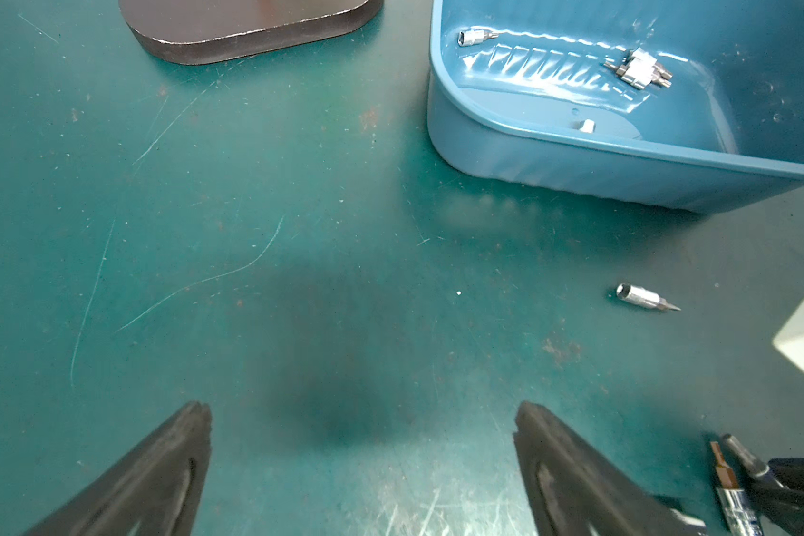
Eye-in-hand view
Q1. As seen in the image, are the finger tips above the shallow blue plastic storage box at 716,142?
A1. No

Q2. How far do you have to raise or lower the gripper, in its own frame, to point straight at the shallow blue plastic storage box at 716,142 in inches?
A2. 1.8 inches up

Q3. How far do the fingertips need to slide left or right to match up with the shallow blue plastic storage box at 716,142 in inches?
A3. 9.9 inches right

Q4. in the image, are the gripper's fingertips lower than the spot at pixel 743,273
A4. Yes

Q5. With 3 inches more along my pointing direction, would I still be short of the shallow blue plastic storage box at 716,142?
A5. Yes

